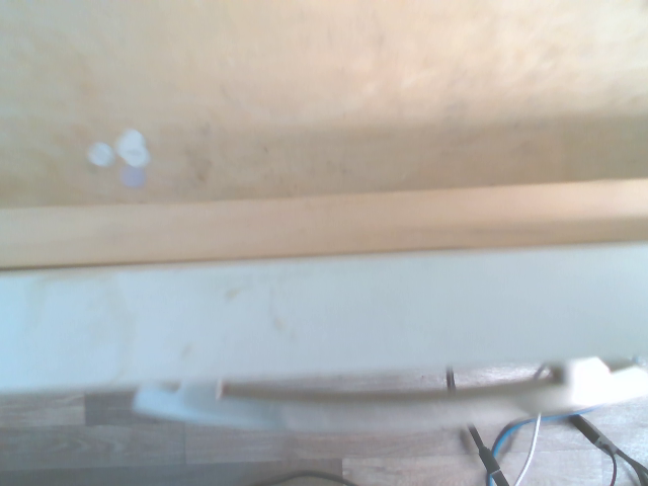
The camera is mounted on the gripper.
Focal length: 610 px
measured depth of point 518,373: 95.6cm
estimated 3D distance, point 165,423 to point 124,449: 7.4cm
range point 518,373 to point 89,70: 87.6cm
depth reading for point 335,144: 21.8cm
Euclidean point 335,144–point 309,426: 10.2cm
